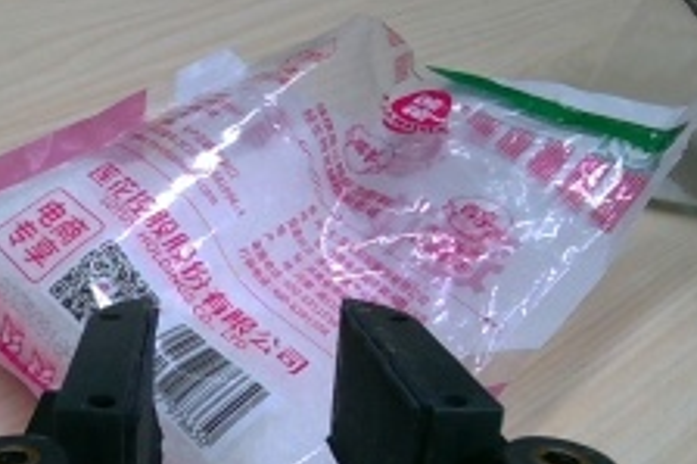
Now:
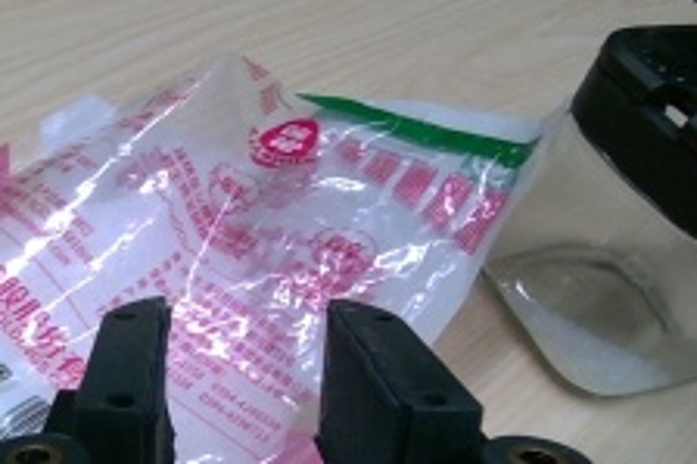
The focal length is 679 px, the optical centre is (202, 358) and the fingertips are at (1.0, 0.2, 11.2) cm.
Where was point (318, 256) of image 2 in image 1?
[453, 222]
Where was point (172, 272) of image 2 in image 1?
[308, 224]
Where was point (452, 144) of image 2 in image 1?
[589, 126]
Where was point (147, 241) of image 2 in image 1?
[287, 190]
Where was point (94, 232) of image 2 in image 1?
[240, 175]
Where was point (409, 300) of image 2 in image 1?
[542, 272]
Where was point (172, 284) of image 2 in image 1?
[308, 235]
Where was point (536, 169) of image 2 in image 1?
[678, 156]
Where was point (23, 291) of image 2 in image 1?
[172, 224]
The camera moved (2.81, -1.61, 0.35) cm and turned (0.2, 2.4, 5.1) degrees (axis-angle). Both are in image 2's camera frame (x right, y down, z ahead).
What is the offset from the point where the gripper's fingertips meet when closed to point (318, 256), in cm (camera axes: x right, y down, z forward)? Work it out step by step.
Match in image 1: (453, 222)
Lens distortion: small
Corrected for the turn = (453, 222) rotated by (-0.2, -2.4, -5.1) degrees = (408, 206)
Shift in x = 408 - 318 = 90 px
Pixels from centre = 408 - 202 = 206 px
Depth = (focal length · move right - pixels from centre · move ahead) / shift = (679 · 2.81 - 206 · 0.35) / 90 = (1907.99 - 72.1) / 90 = 1835.89 / 90 = 20.4 cm
Right of the camera = (x - centre x) · depth / focal length = (318 - 202) · 20.4 / 679 = 3.5 cm
Down from the camera = (y - centre y) · depth / focal length = (256 - 358) · 20.4 / 679 = -3.1 cm
From the fingertips = (right, down, depth) - fingertips = (3.5, -3.1, 20.4) - (1.0, 0.2, 11.2) = (2.5, -3.3, 9.2) cm
Between the fingers? no
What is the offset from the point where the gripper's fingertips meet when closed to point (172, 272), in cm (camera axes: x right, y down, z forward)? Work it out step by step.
Match in image 1: (308, 224)
Lens distortion: small
Corrected for the turn = (308, 224) rotated by (-0.2, -2.4, -5.1) degrees = (267, 220)
Shift in x = 267 - 172 = 95 px
Pixels from centre = 267 - 202 = 65 px
Depth = (focal length · move right - pixels from centre · move ahead) / shift = (679 · 2.81 - 65 · 0.35) / 95 = (1907.99 - 22.75) / 95 = 1885.24 / 95 = 19.8 cm
Right of the camera = (x - centre x) · depth / focal length = (172 - 202) · 19.8 / 679 = -0.9 cm
Down from the camera = (y - centre y) · depth / focal length = (272 - 358) · 19.8 / 679 = -2.5 cm
From the fingertips = (right, down, depth) - fingertips = (-0.9, -2.5, 19.8) - (1.0, 0.2, 11.2) = (-1.9, -2.7, 8.6) cm
Between the fingers? no
